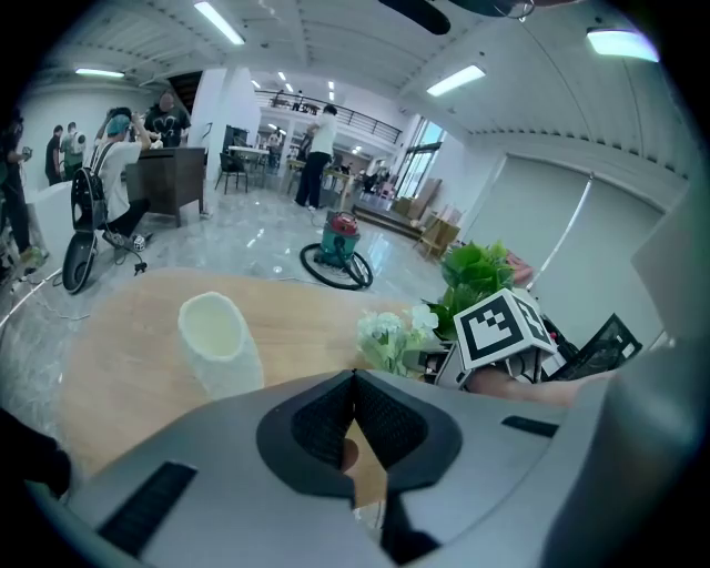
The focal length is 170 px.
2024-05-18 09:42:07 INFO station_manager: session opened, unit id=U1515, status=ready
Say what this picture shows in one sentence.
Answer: A gripper's wide-angle camera looks over a round wooden table with a white vase and white flowers, in a large bright room with several people in the background.
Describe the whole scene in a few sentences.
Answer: In the foreground, dark gripper jaws hang over a light wooden table holding a white vase, with white flowers, green leaves and a cube bearing black-and-white markers to the right. Behind it is a spacious room with a shiny floor, where a red and teal machine that looks like a vacuum cleaner stands with its hose on the ground. Several people are standing or crouching further back, beneath a white ceiling with bright strip lights.
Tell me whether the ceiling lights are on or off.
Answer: They are on.
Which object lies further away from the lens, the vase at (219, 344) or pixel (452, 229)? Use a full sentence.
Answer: Of the vase at (219, 344) and pixel (452, 229), the one sitting further away is pixel (452, 229).
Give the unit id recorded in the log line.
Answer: The unit id is U1515.
